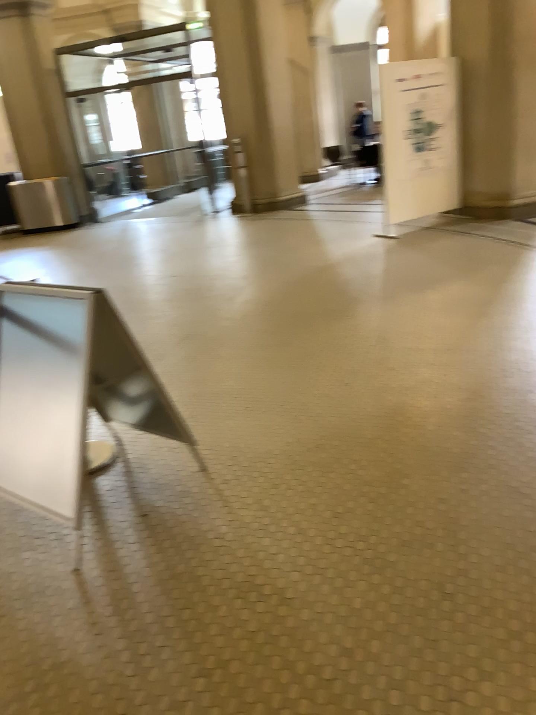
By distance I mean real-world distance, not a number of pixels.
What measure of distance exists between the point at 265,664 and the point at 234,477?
104 centimetres

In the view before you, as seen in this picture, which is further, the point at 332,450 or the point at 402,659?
the point at 332,450

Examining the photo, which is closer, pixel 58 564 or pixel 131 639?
pixel 131 639

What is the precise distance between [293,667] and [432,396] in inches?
72.4

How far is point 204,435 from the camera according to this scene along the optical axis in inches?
123

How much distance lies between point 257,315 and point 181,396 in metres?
1.47

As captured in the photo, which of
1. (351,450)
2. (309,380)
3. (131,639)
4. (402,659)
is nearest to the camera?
(402,659)

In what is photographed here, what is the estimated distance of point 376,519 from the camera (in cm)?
232

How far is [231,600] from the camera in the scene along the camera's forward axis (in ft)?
6.60

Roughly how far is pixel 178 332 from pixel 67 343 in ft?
7.95

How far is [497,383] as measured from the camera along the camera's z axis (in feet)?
10.9

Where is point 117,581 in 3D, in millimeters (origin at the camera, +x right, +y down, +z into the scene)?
(-559, 830, 2172)

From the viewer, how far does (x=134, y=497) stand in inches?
104

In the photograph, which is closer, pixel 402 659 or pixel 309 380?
pixel 402 659

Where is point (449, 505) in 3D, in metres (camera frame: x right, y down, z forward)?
(0.72, 0.60, 2.35)

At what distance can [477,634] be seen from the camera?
1768 mm

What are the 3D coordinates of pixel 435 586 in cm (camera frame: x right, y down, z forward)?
(55, 77, 196)

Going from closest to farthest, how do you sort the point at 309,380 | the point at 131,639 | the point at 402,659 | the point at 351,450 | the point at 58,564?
the point at 402,659
the point at 131,639
the point at 58,564
the point at 351,450
the point at 309,380

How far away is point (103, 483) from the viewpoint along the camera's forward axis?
2.76 metres

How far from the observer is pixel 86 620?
201 centimetres

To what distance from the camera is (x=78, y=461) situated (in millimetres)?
2246

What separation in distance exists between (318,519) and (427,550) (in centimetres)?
44

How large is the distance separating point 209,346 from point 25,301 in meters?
2.03
